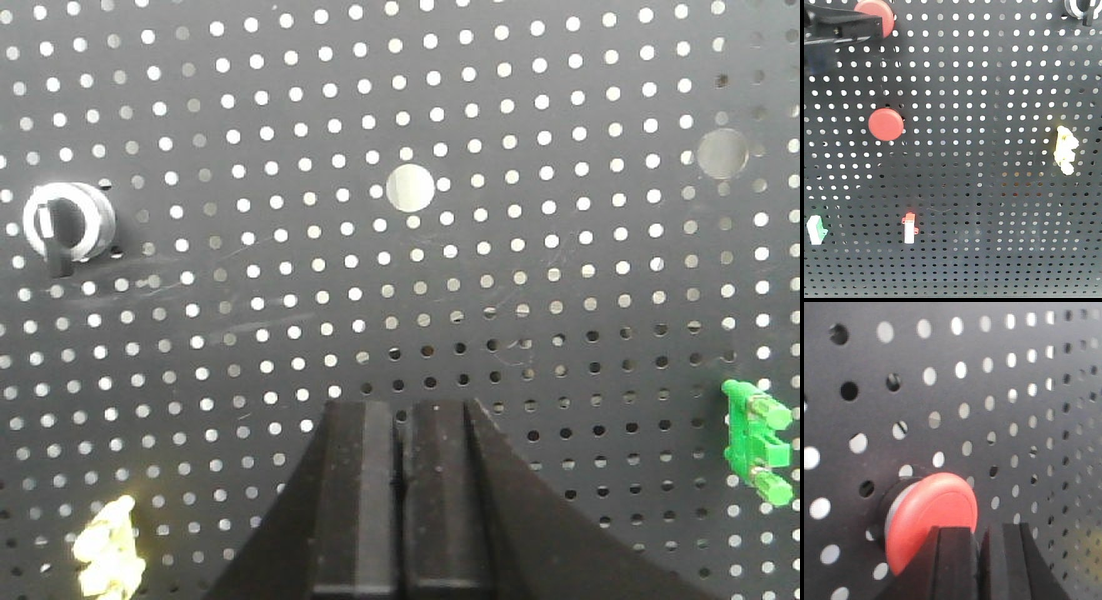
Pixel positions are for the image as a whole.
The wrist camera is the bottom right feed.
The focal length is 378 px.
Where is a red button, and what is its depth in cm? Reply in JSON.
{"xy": [929, 513], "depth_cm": 12.1}
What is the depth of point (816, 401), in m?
0.113
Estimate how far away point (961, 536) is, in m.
0.103
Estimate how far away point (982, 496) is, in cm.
17.2
